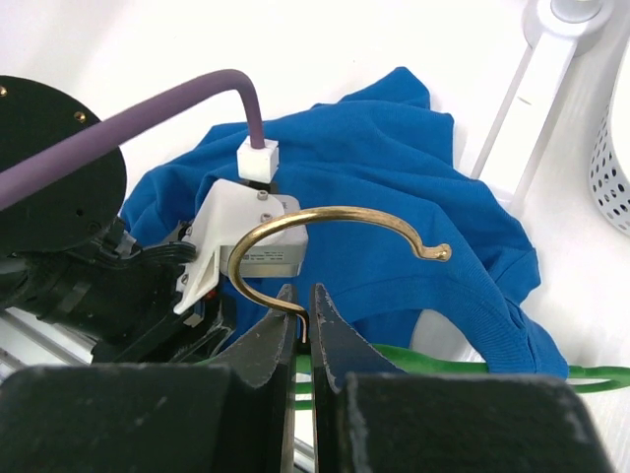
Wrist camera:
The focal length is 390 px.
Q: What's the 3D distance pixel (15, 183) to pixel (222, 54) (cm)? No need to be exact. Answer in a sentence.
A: Going straight from pixel (15, 183) to pixel (222, 54) covers 33 centimeters.
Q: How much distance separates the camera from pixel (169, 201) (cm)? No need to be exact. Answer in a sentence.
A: The estimated depth of pixel (169, 201) from the camera is 32 centimeters.
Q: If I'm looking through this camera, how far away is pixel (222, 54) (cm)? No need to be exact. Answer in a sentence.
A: Relative to the camera, pixel (222, 54) sits at a depth of 38 centimeters.
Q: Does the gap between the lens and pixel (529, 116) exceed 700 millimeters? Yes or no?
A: No.
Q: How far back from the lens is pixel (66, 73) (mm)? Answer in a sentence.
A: Pixel (66, 73) sits 409 millimeters from the camera.
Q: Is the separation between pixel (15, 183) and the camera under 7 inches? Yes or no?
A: Yes.
